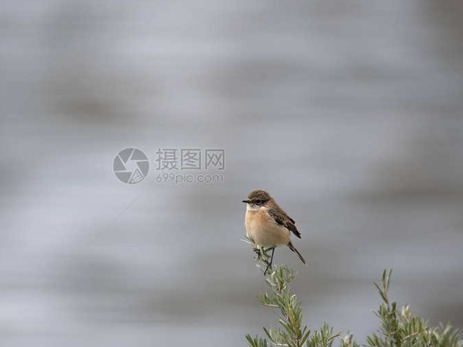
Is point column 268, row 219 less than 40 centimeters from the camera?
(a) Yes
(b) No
b
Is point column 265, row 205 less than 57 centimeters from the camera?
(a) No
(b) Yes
a
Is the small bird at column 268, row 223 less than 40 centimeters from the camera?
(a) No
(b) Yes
a
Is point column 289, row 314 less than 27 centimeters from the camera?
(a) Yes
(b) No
b
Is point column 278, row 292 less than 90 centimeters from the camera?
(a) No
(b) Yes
b
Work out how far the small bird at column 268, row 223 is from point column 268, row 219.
0.006 meters
